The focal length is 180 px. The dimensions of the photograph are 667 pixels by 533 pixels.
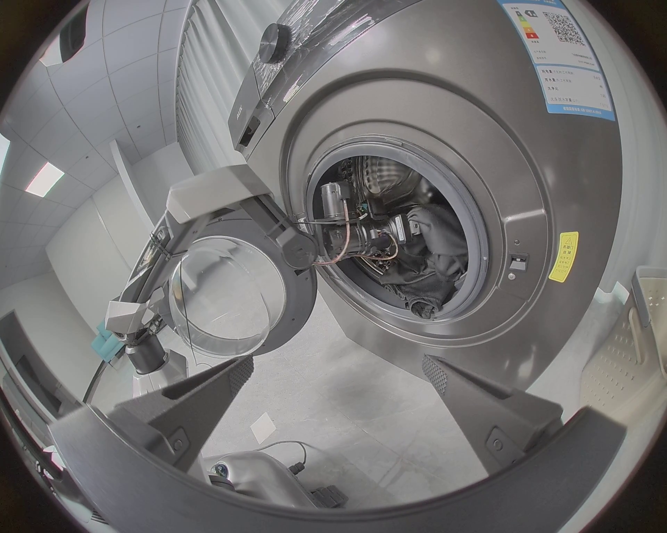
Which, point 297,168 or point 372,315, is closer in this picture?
point 297,168

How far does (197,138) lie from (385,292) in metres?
2.919

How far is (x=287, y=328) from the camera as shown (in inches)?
18.79

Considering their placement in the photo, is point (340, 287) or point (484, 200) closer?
point (484, 200)

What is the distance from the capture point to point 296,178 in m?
0.311

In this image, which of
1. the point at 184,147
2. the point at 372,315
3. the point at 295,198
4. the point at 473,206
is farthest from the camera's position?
the point at 184,147

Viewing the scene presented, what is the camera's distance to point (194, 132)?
1.670 metres

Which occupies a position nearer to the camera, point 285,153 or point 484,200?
point 484,200

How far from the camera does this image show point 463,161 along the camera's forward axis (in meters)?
0.126

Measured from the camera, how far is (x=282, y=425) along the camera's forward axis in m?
0.488

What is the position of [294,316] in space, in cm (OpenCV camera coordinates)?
(-10.4, 13.3, 46.6)

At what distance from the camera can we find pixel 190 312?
1.263 ft

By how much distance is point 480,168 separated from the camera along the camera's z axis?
0.389 ft

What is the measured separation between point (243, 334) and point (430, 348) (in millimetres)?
481

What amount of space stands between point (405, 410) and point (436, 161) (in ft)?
1.921

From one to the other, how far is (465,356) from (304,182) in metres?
0.435

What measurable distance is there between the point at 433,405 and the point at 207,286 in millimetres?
675

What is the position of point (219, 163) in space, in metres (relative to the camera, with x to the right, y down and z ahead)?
(-1.327, -1.198, 1.698)

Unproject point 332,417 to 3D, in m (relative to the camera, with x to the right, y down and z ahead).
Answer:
(-0.003, 0.480, 0.468)

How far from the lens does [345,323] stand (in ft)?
1.993

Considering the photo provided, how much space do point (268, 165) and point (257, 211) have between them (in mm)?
164

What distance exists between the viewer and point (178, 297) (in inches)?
14.07

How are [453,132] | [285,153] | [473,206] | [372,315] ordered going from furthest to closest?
[372,315], [285,153], [473,206], [453,132]
